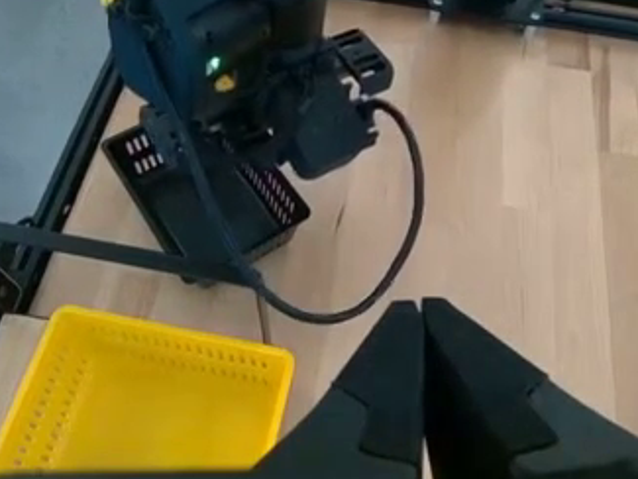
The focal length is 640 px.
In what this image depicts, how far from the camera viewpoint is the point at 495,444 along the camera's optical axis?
64 millimetres

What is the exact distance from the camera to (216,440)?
16.79 inches

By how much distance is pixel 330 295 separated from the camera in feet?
1.733

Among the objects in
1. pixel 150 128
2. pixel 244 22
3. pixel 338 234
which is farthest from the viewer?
pixel 338 234

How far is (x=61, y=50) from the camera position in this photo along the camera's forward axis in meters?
1.691

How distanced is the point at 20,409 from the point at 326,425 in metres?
0.357

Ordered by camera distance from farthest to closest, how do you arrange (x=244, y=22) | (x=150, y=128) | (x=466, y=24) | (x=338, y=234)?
(x=466, y=24) → (x=338, y=234) → (x=150, y=128) → (x=244, y=22)

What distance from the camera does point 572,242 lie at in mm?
556

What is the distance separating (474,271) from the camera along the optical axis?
541 mm

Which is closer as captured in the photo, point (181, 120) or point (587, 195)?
point (181, 120)

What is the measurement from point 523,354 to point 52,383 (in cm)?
34.8

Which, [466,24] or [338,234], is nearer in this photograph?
[338,234]

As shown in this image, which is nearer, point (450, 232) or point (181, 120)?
point (181, 120)

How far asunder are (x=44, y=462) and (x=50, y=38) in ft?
5.170

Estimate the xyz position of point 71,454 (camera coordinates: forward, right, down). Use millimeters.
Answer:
(422, -160, 140)

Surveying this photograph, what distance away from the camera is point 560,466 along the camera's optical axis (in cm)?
5.6

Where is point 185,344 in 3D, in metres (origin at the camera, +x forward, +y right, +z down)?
(0.397, -0.082, 0.065)

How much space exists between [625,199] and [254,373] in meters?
0.396

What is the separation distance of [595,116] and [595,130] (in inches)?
0.71

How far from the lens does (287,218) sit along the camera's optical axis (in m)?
0.520

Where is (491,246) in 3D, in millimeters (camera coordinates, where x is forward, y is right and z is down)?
(553, 155, 6)

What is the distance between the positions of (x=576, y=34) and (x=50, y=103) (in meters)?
1.330

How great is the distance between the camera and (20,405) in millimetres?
368
